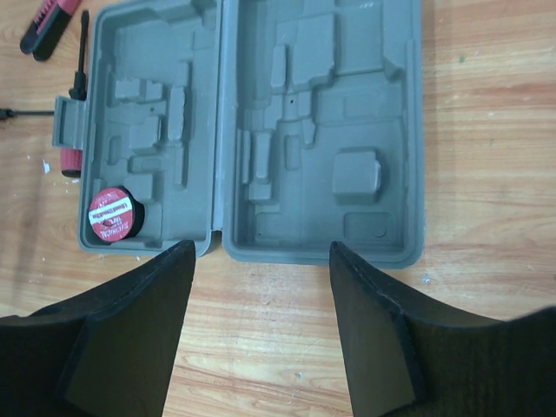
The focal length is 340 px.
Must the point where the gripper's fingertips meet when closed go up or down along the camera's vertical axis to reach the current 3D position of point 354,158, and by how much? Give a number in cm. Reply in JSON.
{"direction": "up", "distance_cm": 4.8}

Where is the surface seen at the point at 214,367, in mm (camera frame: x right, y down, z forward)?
(-44, 116, 240)

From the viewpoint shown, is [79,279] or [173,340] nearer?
[173,340]

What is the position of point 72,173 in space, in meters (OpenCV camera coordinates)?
(-0.170, -0.028, 0.281)

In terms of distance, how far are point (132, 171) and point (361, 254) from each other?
190 mm

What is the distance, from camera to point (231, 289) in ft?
0.793

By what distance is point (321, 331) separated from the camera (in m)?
0.218

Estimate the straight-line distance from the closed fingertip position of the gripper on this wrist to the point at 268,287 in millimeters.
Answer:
91

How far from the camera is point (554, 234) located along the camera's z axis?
0.593ft

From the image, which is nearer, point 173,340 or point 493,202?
point 173,340

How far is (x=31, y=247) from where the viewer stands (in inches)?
12.39

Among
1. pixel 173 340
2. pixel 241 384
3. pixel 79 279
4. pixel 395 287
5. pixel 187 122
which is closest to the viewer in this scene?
pixel 395 287

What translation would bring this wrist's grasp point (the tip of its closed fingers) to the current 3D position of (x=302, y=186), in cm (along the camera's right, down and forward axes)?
(2.4, -3.3, 7.3)

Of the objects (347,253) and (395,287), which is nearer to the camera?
(395,287)

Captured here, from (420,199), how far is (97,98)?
259 millimetres

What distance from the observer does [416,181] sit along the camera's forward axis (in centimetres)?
18.4

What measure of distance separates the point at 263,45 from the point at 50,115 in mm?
225

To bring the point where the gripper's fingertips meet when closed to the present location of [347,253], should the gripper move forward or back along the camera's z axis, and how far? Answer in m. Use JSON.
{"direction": "back", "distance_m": 0.021}

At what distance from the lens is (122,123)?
27.6 centimetres

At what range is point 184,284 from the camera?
0.135m

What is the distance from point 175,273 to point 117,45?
25.5 centimetres

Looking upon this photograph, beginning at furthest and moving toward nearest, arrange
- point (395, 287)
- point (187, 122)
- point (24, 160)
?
point (24, 160) > point (187, 122) > point (395, 287)

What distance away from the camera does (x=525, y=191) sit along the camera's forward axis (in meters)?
0.187

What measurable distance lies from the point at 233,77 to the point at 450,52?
0.456 ft

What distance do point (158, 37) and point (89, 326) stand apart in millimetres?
274

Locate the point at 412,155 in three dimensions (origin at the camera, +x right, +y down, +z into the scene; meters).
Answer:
(0.075, -0.028, 0.185)

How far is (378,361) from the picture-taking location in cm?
8.2
